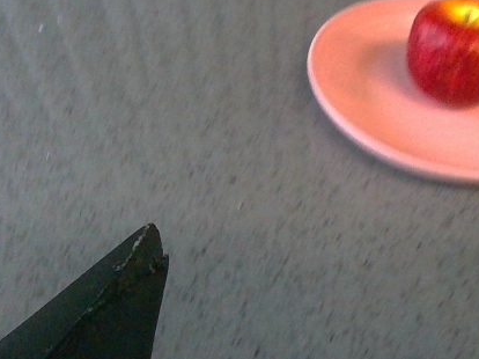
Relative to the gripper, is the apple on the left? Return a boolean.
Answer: False
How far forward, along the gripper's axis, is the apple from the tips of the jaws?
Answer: 18.5 centimeters
